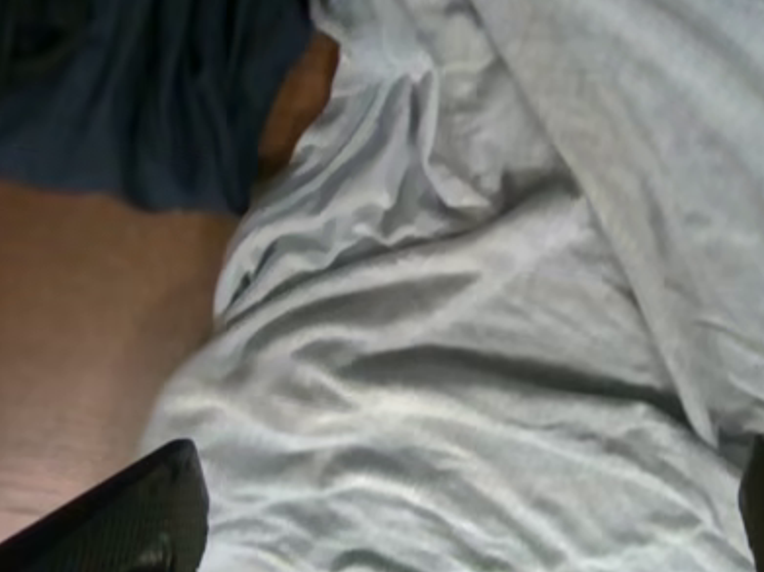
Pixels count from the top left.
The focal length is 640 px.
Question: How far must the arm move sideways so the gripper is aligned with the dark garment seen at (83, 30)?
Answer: left: 11.8 centimeters

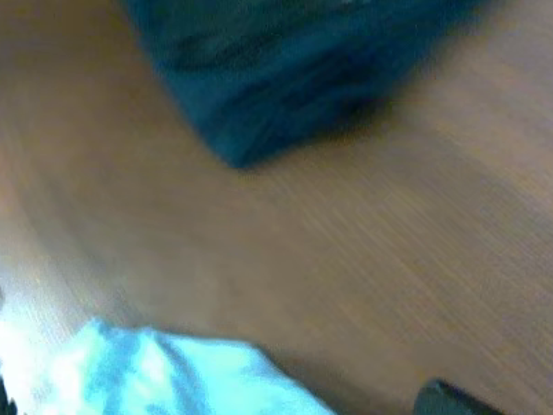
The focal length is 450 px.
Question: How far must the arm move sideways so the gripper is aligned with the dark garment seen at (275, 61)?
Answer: right: 4.3 centimeters

